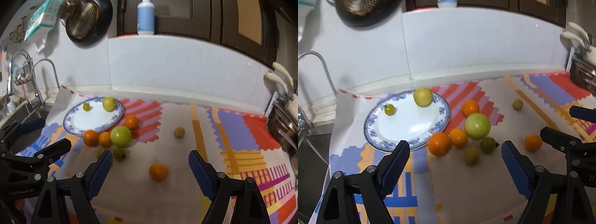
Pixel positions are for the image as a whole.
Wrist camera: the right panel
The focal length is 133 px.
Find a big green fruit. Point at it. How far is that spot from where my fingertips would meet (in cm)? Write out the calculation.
Where the fingertips would meet: pixel (455, 140), depth ≈ 13.1 cm
Big green fruit: pixel (477, 126), depth ≈ 22.4 cm
Forward = object depth − fingertip depth = 22.4 − 13.1 = 9.3 cm
Right of the fingertips ≈ 3.8 cm
Down from the fingertips ≈ 0.0 cm
Total distance = √(forward² + right² + down²) = √(9.3² + 3.8² + 0.0²) = 10.0 cm
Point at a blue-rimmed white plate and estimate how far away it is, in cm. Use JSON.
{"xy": [377, 134], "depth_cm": 25.4}
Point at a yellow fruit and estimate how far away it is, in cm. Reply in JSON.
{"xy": [423, 96], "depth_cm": 31.4}
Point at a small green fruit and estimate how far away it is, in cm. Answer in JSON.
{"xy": [389, 109], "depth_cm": 30.4}
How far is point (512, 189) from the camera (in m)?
0.161
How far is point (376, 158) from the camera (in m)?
0.210
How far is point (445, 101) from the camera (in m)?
0.335
